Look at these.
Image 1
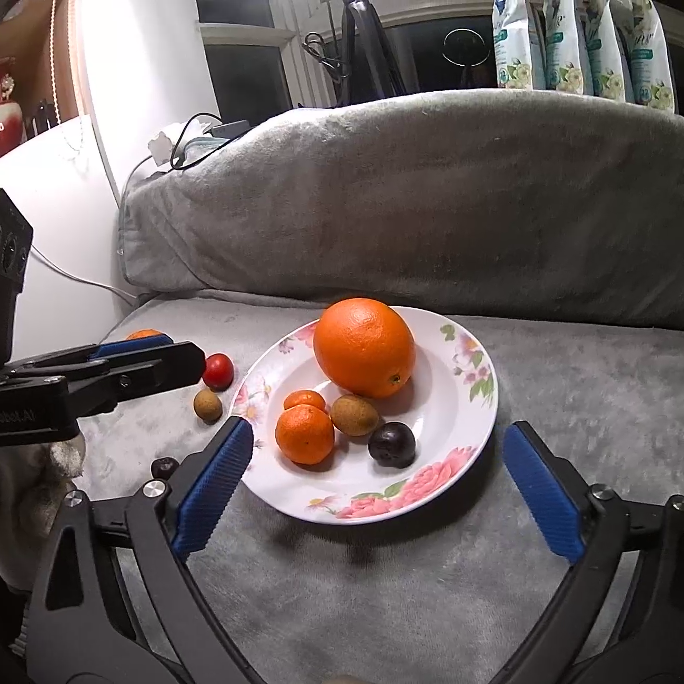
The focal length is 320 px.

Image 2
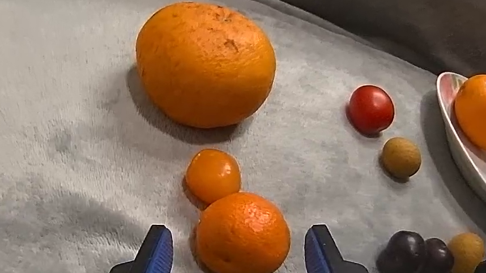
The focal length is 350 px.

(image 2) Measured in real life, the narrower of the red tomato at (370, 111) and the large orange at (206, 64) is the red tomato.
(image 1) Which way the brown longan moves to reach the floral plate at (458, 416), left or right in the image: right.
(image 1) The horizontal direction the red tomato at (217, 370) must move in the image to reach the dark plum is right.
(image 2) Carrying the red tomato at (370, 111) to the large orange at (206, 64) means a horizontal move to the left in the frame.
